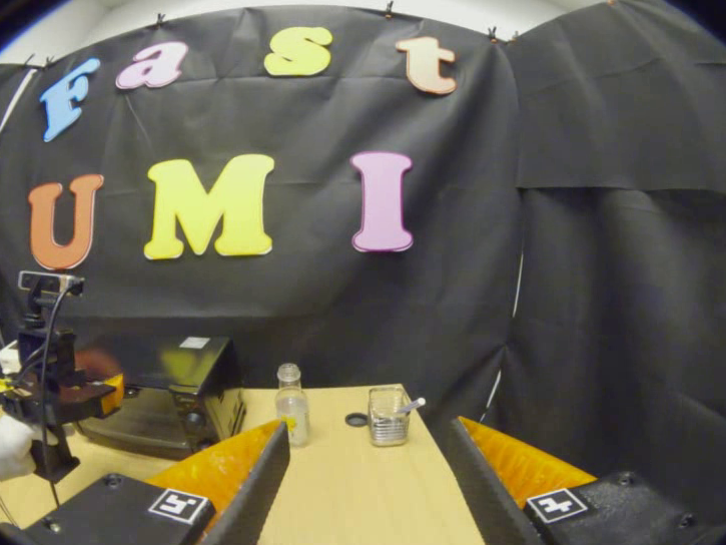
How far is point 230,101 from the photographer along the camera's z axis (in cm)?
73.2

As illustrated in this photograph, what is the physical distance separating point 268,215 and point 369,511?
2.519 feet

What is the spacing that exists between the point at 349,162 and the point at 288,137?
18.6 centimetres

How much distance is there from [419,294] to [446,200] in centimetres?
30.9

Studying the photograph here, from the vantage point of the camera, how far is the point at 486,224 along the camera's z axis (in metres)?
0.881

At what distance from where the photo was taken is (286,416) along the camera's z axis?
488 mm

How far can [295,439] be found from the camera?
49.6 centimetres

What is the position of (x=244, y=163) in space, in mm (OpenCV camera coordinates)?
(-311, -336, 774)

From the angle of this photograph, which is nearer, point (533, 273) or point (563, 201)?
point (563, 201)

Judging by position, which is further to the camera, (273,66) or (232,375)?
(273,66)

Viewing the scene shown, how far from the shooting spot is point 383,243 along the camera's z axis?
836 millimetres

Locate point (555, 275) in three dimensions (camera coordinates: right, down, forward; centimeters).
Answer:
(51.7, -0.5, 75.6)

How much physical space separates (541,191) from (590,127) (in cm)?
27.6

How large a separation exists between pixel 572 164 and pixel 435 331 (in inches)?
25.98

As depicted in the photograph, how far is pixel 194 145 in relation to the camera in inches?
28.96

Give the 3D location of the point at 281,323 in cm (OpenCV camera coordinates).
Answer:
(-21.7, 15.1, 82.9)

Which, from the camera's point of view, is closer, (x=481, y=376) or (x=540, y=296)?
(x=540, y=296)

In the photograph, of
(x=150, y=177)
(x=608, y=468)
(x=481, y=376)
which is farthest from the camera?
(x=481, y=376)

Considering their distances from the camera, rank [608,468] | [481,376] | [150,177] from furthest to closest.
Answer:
[481,376] → [150,177] → [608,468]

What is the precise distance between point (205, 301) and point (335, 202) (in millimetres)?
456

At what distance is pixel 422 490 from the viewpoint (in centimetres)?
39.0

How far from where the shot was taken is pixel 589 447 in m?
0.542

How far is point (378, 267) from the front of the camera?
854 mm
